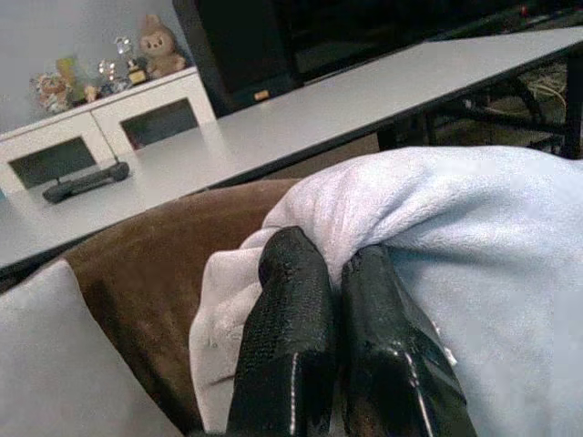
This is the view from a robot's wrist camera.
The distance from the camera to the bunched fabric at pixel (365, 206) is 8.4 centimeters.
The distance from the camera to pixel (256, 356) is 6.2 centimeters.
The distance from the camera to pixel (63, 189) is 89.6 centimeters.
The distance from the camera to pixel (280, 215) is 10.6 centimeters.
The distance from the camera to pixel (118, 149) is 124.6 centimeters.
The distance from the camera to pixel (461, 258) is 9.4 centimeters.
